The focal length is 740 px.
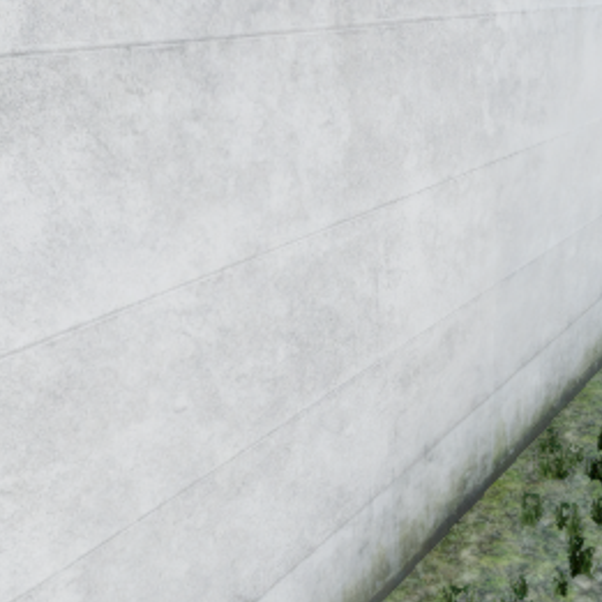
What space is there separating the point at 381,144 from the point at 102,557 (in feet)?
12.4

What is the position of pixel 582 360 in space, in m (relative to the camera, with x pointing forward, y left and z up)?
(10.99, -4.23, -0.95)

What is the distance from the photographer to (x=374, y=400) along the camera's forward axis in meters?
6.54

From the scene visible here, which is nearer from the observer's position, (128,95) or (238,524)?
(128,95)

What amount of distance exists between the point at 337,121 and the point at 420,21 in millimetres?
1363

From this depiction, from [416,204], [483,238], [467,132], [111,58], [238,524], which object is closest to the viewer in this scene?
[111,58]

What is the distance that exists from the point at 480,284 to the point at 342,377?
2509mm

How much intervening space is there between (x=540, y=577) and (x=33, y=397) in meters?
5.71

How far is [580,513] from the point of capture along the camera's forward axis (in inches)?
327

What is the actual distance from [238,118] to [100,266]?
1.37 meters

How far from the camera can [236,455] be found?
5188mm

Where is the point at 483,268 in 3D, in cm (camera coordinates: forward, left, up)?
(786, -193, 30)

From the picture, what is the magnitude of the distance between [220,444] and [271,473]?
0.67 metres

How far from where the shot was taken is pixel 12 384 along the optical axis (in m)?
3.78

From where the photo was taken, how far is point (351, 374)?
6196mm

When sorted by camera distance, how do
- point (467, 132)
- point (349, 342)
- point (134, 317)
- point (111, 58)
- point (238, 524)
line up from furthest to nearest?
point (467, 132), point (349, 342), point (238, 524), point (134, 317), point (111, 58)

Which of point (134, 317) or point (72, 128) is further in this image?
point (134, 317)

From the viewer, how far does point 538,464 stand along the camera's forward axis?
367 inches

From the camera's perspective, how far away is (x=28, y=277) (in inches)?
149

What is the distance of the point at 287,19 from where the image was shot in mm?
5027

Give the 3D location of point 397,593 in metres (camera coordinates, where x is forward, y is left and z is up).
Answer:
(7.30, -1.00, -3.03)

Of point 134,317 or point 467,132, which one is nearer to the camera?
point 134,317

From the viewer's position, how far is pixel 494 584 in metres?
7.30
